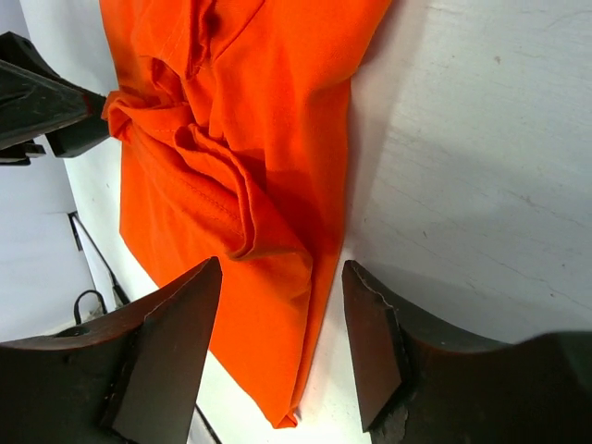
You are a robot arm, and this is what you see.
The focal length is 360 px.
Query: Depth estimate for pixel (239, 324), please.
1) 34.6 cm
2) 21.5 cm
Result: 2) 21.5 cm
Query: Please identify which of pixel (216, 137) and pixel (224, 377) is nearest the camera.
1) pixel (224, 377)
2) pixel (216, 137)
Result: 2) pixel (216, 137)
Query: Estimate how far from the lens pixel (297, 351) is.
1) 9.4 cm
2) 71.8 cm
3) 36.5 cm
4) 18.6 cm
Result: 4) 18.6 cm
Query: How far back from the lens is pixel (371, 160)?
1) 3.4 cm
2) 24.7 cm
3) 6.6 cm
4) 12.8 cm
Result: 4) 12.8 cm
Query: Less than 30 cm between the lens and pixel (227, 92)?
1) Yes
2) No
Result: 1) Yes
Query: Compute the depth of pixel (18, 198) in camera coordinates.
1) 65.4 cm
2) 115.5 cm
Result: 1) 65.4 cm
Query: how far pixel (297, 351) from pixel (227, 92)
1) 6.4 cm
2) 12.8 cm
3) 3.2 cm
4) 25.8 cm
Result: 2) 12.8 cm
